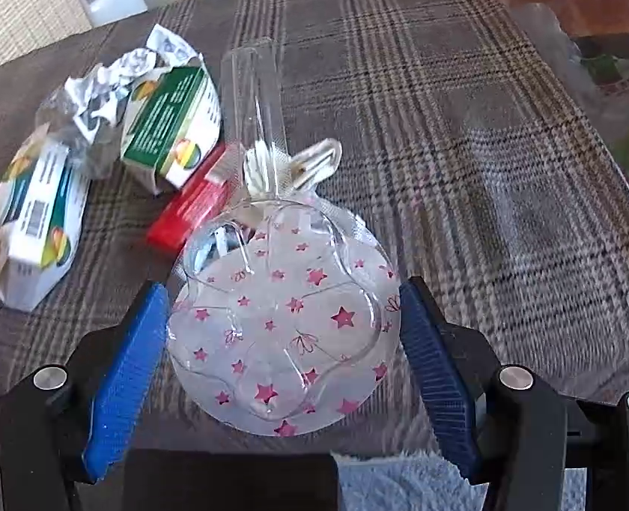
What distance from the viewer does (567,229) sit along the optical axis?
24.2 cm

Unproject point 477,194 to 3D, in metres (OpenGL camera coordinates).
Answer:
(0.100, 0.035, -0.270)

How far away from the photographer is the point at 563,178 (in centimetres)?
26.2

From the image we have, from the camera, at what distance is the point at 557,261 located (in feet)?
0.77

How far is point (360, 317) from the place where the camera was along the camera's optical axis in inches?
4.78

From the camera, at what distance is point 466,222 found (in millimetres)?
262

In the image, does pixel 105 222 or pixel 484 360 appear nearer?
pixel 484 360

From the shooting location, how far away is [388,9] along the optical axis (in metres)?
0.42

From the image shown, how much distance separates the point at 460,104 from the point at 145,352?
0.29 meters

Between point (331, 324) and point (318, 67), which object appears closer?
point (331, 324)

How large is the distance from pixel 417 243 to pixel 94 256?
0.22m

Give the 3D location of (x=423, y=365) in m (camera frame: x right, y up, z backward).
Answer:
(0.025, -0.025, -0.101)

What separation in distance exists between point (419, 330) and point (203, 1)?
1.853ft

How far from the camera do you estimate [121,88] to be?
0.991ft

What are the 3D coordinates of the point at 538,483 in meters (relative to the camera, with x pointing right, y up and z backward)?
(0.033, -0.035, -0.056)

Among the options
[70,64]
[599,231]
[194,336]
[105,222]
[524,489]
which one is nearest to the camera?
[524,489]

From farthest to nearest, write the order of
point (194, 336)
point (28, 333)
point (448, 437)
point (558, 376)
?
point (28, 333) → point (558, 376) → point (194, 336) → point (448, 437)

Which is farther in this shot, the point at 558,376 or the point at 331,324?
the point at 558,376

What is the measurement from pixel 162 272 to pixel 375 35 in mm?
287

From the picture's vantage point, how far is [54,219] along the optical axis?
0.904 ft

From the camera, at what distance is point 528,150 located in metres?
0.28

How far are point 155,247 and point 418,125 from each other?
0.20 meters

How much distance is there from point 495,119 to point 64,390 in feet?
1.03
